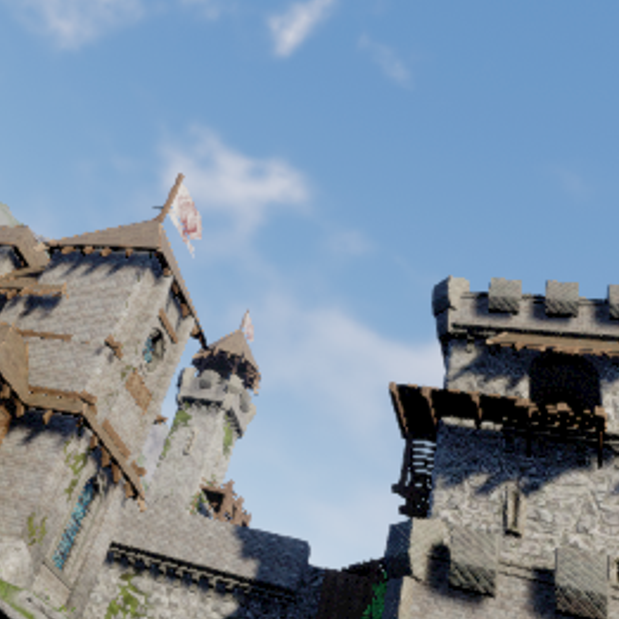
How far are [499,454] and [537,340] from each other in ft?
19.2

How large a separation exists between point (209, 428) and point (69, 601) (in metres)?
46.2

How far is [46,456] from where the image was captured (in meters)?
30.1

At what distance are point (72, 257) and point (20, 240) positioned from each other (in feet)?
14.9

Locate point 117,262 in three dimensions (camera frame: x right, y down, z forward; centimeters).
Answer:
(-954, -235, 3643)

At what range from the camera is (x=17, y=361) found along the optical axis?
32.2m

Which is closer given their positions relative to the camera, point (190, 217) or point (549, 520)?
point (549, 520)

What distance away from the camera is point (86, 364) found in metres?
32.7

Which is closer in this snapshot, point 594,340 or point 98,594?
point 594,340

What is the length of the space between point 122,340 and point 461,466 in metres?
15.6

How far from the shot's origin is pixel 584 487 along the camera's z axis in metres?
35.3

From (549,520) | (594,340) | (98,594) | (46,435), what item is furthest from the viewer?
(98,594)

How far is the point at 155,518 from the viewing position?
46.0 metres

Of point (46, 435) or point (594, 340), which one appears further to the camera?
point (594, 340)

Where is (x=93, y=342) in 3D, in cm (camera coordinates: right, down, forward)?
(-975, 143, 3342)

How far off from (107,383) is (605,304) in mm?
23389

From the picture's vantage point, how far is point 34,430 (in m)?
31.0

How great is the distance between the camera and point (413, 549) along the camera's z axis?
92.9 ft

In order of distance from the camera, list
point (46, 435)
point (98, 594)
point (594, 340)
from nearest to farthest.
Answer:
point (46, 435) < point (594, 340) < point (98, 594)

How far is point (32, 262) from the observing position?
40.6 m

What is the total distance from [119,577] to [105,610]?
1811mm

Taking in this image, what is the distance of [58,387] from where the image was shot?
32.2 meters

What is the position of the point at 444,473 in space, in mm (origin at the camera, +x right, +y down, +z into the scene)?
(5259, 6616, 36629)
